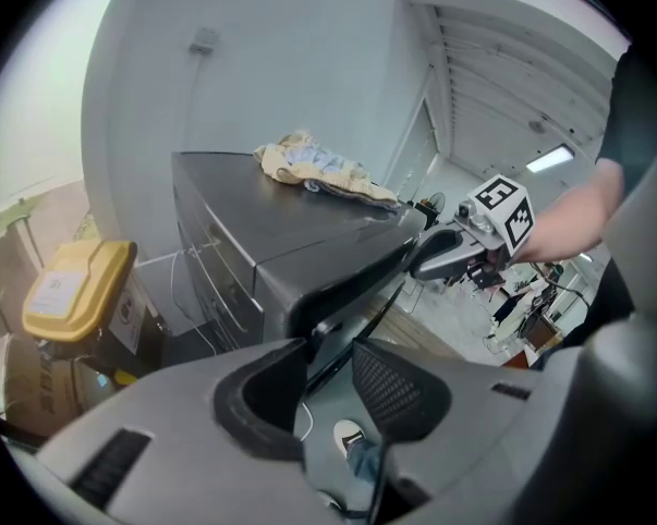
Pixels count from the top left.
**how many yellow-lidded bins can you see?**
there's just one yellow-lidded bin, over on the left.

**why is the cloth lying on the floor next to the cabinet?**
it isn't on the floor, the cloth is lying on top of the dark cabinet.

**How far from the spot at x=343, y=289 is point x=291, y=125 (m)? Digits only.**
0.908

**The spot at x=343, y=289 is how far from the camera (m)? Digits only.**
0.113

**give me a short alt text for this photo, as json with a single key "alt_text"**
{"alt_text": "wide-angle view past gripper jaws of a crumpled cloth on a dark grey cabinet, with a bin on the left and a person's arm on the right"}

